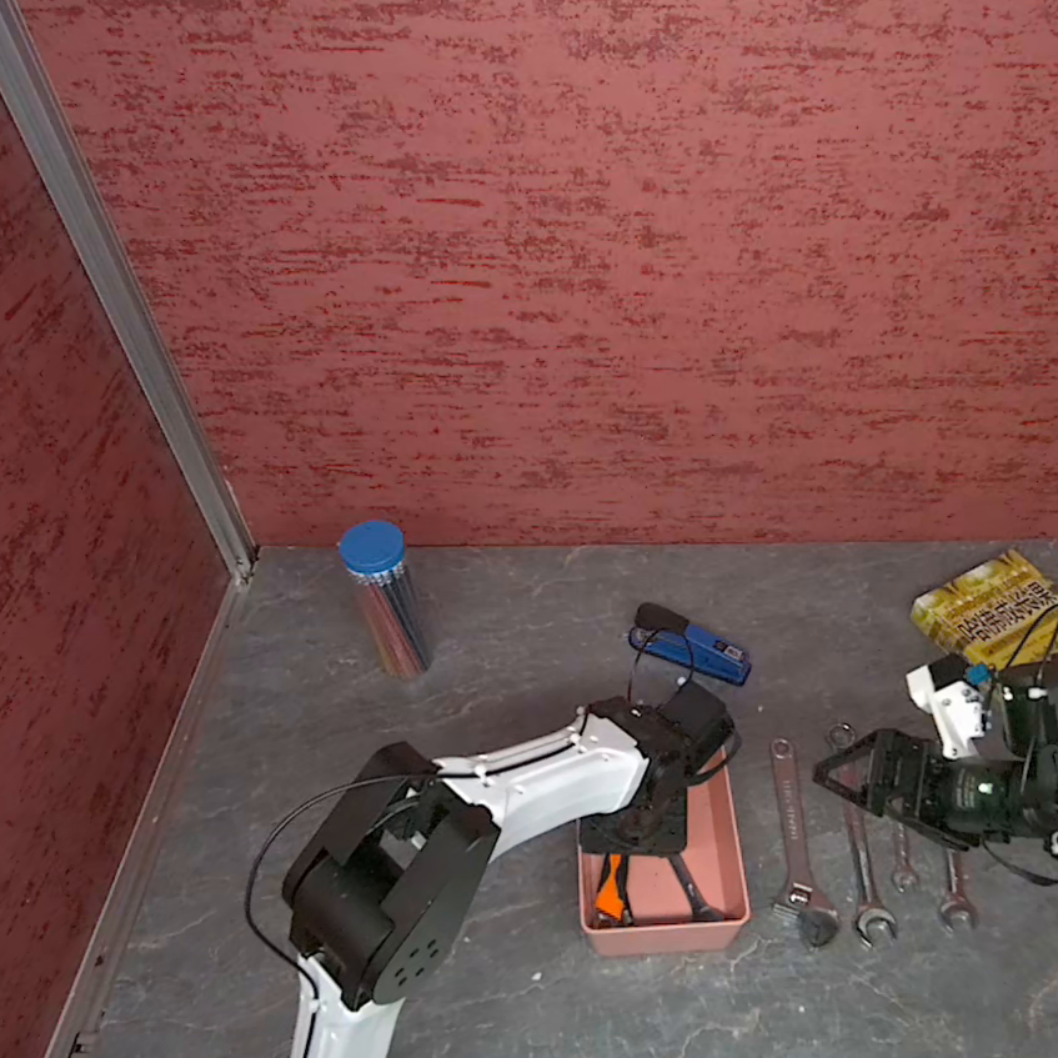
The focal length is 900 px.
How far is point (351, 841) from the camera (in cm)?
53.4
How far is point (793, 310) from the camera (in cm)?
98.4
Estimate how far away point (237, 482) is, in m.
1.181
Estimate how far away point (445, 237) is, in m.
0.927
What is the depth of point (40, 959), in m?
0.854
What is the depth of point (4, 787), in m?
0.806
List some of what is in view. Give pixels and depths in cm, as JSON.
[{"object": "long silver combination wrench", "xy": [802, 888], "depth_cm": 92.7}, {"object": "blue stapler", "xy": [652, 627], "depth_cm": 112.4}, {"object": "blue capped clear tube", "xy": [372, 552], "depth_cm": 95.4}]
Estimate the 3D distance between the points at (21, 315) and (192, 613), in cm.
42.7
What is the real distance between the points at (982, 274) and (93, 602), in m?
0.996
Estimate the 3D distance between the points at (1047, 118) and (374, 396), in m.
0.757
